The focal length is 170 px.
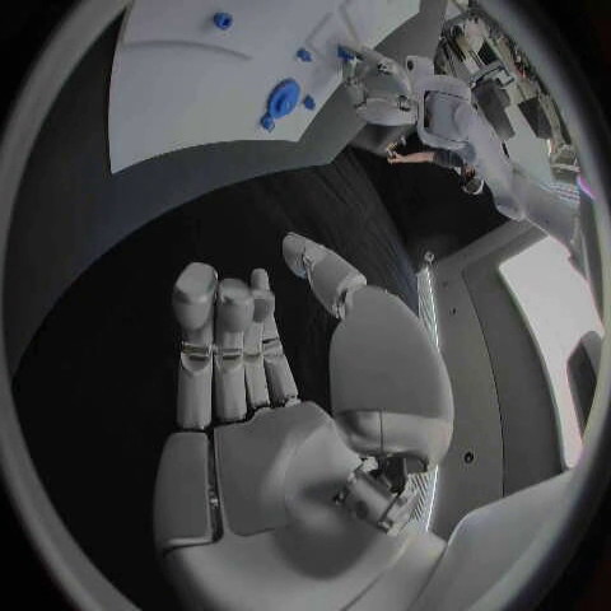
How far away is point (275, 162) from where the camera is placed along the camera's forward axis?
0.379 meters

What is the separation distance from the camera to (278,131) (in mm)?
275

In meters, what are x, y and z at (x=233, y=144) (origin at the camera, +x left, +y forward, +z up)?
(0.113, 0.226, 0.217)

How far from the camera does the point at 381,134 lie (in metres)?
0.874

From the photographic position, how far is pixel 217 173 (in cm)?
25.8

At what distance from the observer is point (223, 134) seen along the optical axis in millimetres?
190

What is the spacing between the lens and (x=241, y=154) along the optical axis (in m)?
0.265

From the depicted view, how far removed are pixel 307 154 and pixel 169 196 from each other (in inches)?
16.53

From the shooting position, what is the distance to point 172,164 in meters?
0.164

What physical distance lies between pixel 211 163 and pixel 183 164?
5.7 cm

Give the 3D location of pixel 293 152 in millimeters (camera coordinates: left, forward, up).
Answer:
(20, 394, 335)

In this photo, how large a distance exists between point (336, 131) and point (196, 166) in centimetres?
46.4

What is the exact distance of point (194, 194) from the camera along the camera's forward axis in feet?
0.820

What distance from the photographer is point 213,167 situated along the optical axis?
0.236 meters

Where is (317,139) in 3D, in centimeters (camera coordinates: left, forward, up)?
(-5.1, 41.7, 39.7)
